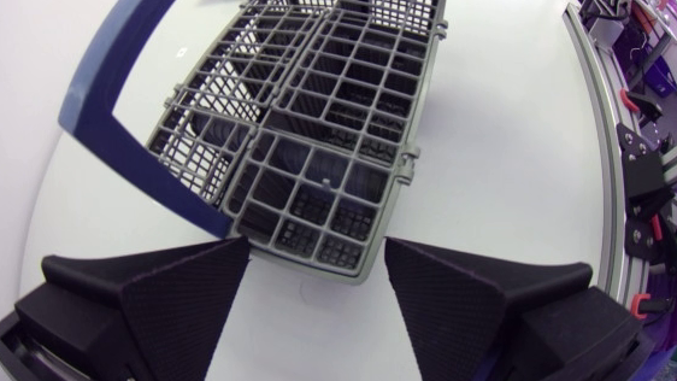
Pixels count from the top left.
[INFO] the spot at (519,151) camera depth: 240 mm
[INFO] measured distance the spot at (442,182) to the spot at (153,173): 227 mm
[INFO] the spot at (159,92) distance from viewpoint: 307 mm
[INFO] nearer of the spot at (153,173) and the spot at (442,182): the spot at (153,173)
